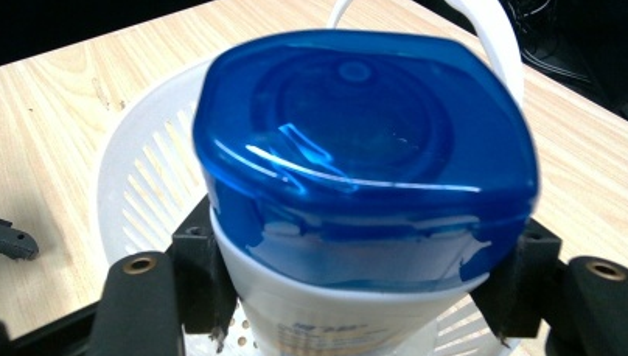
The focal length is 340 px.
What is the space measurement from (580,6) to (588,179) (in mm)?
1463

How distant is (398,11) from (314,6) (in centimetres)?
9.6

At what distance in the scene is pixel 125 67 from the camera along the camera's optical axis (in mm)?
308

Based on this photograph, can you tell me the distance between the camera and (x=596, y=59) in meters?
1.165

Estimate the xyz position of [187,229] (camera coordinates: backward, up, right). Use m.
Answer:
(-0.075, -0.011, -0.028)

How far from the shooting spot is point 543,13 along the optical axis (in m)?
1.280

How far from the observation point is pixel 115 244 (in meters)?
0.112

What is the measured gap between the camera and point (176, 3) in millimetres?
461

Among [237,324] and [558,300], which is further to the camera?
[237,324]

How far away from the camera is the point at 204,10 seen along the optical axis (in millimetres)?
368

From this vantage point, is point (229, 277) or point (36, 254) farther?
point (36, 254)

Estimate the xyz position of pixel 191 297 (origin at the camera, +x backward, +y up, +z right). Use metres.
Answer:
(-0.075, -0.027, -0.027)

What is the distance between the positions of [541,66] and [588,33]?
0.167m

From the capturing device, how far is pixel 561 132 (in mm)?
276

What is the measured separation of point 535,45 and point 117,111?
1627 mm

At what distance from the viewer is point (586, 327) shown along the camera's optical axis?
0.055 metres

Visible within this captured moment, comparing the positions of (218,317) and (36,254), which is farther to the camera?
(36,254)
